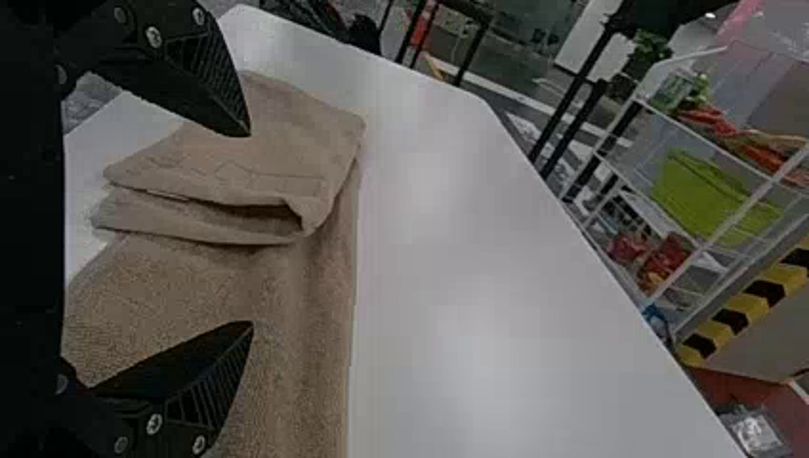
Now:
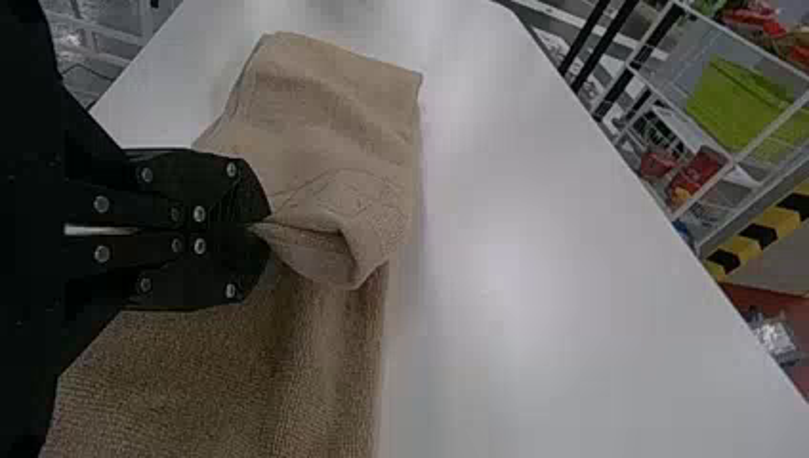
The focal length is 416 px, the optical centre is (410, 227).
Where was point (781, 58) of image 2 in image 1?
[734, 154]
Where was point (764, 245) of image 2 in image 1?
[736, 330]
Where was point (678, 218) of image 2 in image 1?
[653, 302]
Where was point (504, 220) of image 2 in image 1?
[469, 328]
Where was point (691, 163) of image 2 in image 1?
[661, 248]
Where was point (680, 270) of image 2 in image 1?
[664, 384]
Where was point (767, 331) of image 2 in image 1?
[751, 424]
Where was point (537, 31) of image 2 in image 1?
[511, 116]
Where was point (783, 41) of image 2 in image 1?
[734, 139]
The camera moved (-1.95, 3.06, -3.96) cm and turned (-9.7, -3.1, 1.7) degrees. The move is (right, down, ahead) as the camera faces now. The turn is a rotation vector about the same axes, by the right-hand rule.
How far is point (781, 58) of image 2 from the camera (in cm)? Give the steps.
Same point in image 1: (734, 154)
Lens distortion: small
With the camera's turn undone = (734, 154) rotated by (9.7, 3.1, -1.7) degrees = (786, 62)
Shift in x = 786 - 781 = 5 px, too small to triangulate
Depth by eye: about 127.0 cm
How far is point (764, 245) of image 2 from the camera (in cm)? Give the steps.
Same point in image 1: (736, 330)
Lens distortion: small
With the camera's turn undone = (736, 330) rotated by (9.7, 3.1, -1.7) degrees = (767, 250)
Shift in y = 250 - 245 = 5 px, too small to triangulate
Depth by eye: about 190.9 cm
